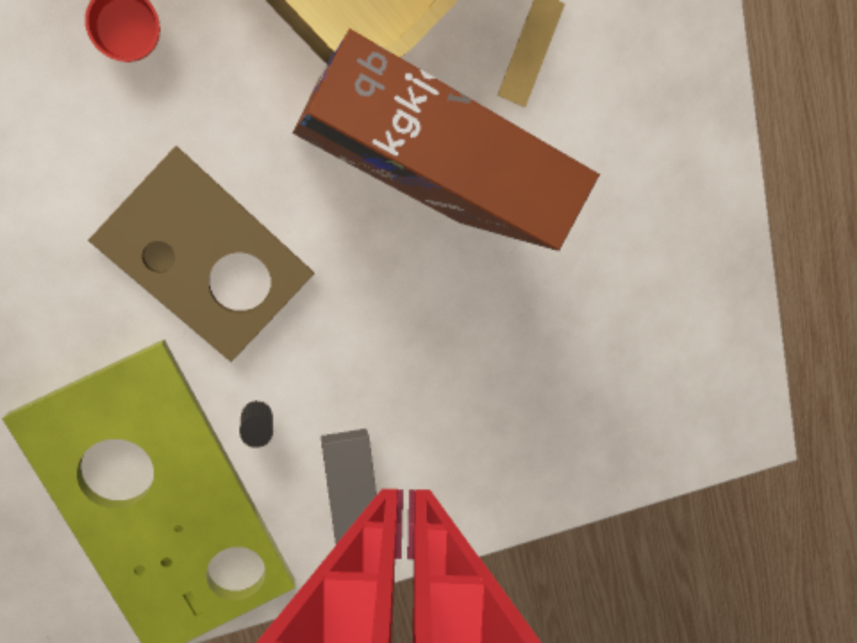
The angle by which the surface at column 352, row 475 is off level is 0°.
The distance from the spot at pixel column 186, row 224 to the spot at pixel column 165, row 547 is 19 cm.
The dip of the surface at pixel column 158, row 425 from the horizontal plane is 0°.
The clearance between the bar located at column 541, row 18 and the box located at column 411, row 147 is 4 cm.
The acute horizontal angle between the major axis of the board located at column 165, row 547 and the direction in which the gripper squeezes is 64°.
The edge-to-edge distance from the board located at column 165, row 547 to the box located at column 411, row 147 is 14 cm.
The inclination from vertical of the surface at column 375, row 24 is 90°.
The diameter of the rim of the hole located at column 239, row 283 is 3 cm.
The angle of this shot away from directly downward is 16°.
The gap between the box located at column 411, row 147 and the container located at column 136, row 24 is 8 cm.
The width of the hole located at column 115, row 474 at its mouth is 4 cm.
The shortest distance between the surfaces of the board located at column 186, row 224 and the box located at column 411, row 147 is 5 cm.
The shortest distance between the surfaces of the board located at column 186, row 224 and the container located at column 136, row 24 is 5 cm.
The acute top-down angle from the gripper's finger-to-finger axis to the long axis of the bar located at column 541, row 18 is 71°.
